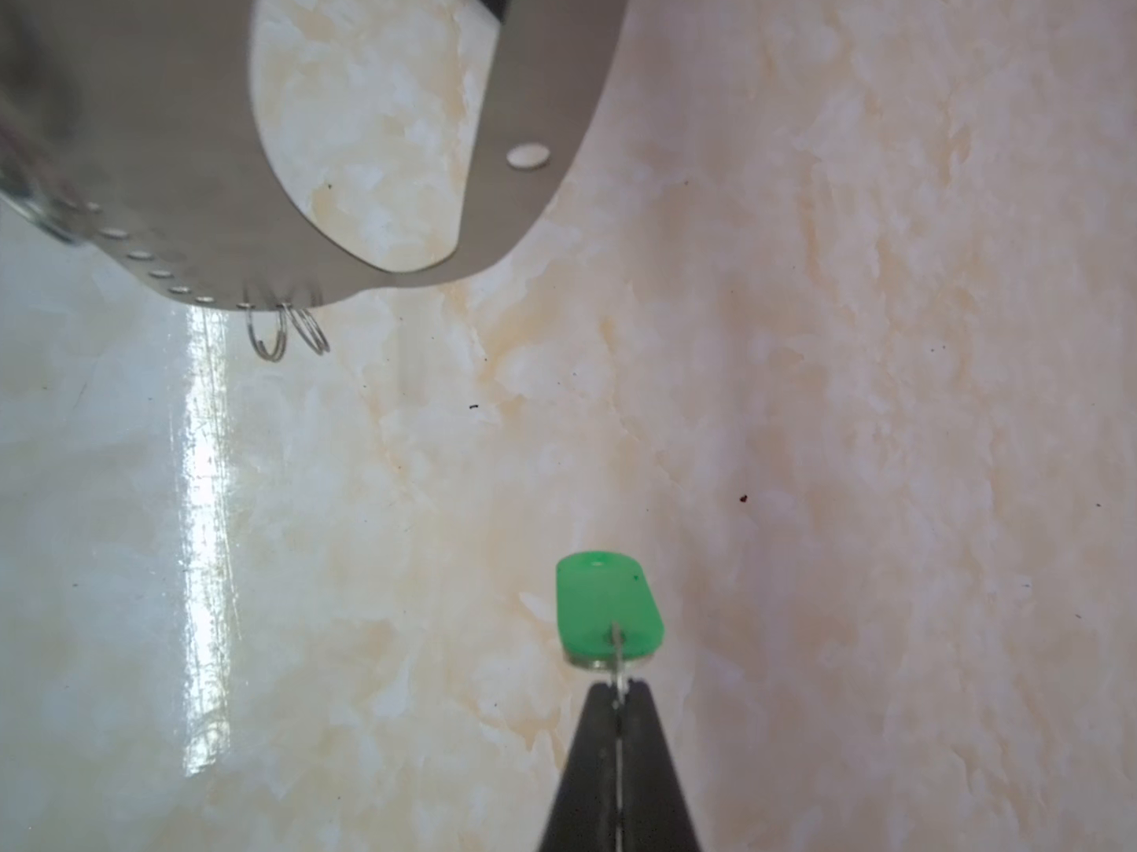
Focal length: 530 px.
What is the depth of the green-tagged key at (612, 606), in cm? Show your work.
Actual size ~ 2.1 cm
Endpoints: (557, 612), (654, 602)
Size in the image = sqrt((654 - 557)**2 + (612 - 602)**2) = 98 px
Depth = focal length * actual size / size in the image = 530 * 2.1 / 98 = 11.4 cm
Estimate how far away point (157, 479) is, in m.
0.200
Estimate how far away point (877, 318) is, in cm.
30.8
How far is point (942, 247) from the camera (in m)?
0.329
